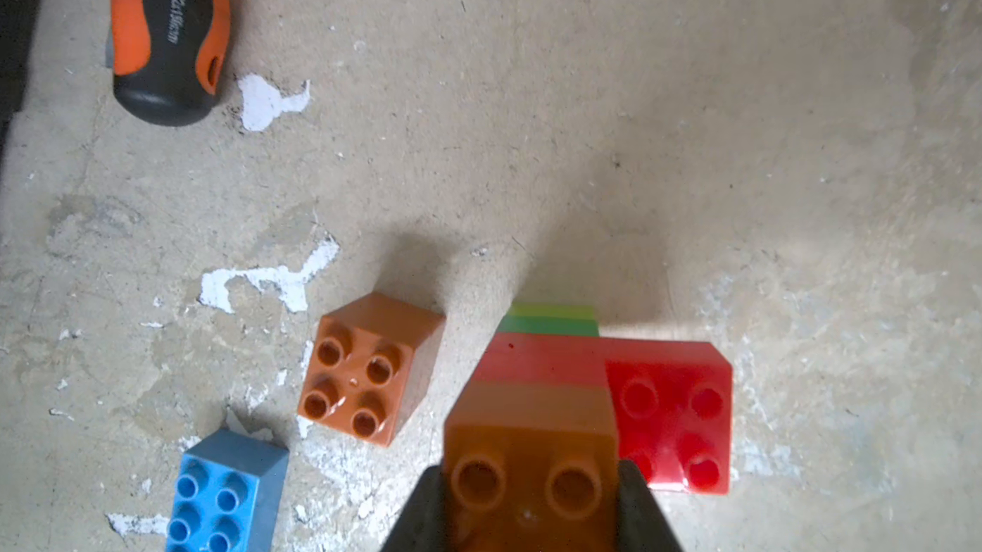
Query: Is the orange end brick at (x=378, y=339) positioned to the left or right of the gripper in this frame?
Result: Left.
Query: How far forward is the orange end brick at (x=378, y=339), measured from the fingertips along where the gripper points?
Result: 5.4 cm.
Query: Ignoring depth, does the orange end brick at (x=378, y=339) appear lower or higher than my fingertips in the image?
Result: Higher.
